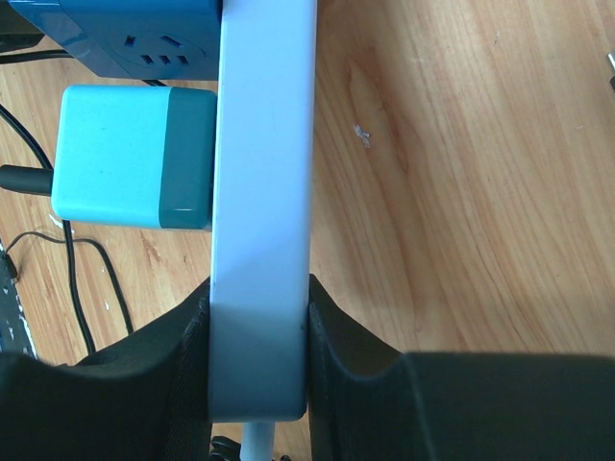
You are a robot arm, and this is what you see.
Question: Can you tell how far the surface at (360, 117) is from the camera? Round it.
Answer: From the viewpoint of this photo, the surface at (360, 117) is 0.16 m away.

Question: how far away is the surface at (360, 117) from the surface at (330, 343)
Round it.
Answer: Measured in 3D, the distance from the surface at (330, 343) to the surface at (360, 117) is 0.10 m.

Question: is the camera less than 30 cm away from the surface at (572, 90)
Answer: yes

